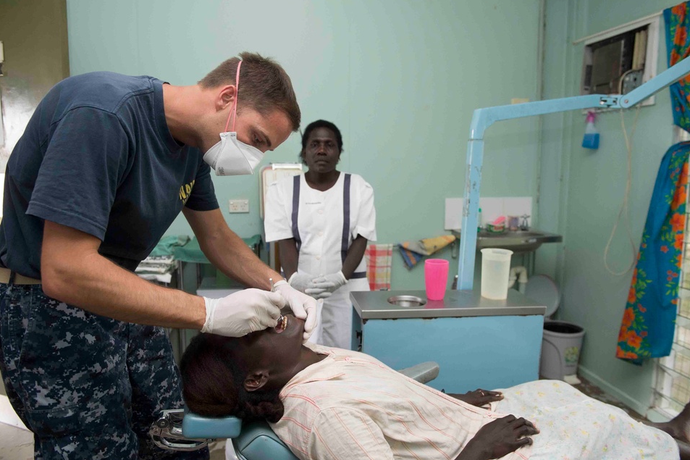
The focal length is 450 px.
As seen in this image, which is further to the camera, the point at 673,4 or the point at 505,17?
the point at 505,17

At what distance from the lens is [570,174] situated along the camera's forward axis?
3.32m

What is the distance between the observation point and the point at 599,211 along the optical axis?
2.99 metres

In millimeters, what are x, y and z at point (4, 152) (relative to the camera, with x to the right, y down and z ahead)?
(-1884, -429, 2518)

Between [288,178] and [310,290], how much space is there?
70 centimetres

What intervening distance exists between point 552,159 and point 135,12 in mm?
3090

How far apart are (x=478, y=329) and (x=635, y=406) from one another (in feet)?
5.90

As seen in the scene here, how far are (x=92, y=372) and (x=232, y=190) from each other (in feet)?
6.78

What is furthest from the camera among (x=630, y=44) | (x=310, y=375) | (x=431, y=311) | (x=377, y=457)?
(x=630, y=44)

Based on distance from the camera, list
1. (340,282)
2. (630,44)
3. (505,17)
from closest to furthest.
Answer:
(340,282), (630,44), (505,17)

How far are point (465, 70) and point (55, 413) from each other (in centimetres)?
315

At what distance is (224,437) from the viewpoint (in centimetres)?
97

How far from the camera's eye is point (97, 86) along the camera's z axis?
0.98 metres

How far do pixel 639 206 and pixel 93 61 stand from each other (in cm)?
351

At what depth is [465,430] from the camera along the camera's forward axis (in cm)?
122

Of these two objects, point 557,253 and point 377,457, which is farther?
point 557,253

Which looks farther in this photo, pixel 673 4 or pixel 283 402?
pixel 673 4

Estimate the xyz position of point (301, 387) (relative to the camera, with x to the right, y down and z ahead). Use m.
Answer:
(-0.11, 0.39, 1.10)

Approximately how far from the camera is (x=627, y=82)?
2748mm

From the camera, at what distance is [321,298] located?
7.45ft

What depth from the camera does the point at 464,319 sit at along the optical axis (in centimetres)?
155

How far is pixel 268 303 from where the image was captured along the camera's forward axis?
1.07 metres

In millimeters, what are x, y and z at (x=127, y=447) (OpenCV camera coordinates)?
(-577, 578, 1204)
